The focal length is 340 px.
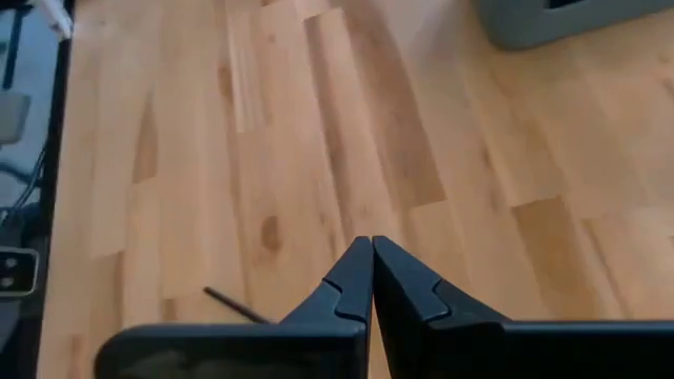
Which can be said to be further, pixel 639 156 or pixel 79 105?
pixel 79 105

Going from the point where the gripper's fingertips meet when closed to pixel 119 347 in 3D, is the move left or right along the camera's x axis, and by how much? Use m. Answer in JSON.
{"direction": "left", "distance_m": 0.034}

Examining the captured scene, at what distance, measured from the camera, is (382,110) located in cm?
31.2

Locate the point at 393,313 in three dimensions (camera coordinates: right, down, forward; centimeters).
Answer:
(1.1, 2.8, 7.8)

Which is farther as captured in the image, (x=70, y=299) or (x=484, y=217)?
(x=70, y=299)

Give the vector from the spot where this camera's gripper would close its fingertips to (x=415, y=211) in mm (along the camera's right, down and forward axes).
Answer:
(47, -1, 169)

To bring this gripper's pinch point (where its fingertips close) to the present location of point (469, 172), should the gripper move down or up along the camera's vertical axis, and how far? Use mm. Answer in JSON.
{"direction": "up", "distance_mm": 33}

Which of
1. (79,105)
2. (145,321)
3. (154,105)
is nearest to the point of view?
(145,321)

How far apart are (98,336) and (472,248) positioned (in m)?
0.344

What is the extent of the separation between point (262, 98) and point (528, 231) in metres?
0.270

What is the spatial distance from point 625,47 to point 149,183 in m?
0.451

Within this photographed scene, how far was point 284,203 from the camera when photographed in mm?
308

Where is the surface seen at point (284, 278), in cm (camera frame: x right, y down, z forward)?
(-5.0, 7.5, 28.8)

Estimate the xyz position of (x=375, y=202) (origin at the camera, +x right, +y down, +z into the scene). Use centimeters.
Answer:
(2.6, 1.1, 28.8)

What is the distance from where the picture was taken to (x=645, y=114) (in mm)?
257

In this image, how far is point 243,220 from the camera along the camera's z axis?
314 mm

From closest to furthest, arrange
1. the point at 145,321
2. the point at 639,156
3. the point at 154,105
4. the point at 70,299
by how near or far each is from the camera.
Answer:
the point at 639,156 < the point at 145,321 < the point at 70,299 < the point at 154,105

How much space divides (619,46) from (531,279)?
205 millimetres

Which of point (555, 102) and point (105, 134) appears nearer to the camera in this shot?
point (555, 102)

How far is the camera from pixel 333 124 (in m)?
0.320

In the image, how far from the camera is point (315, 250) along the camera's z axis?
28.9cm

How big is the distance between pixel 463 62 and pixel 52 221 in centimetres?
45.7

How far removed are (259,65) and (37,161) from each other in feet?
0.965

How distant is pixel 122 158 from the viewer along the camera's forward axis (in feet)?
1.222

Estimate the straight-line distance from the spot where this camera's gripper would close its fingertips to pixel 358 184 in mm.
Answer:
189

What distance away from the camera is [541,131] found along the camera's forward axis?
0.272 metres

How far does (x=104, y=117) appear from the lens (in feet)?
1.304
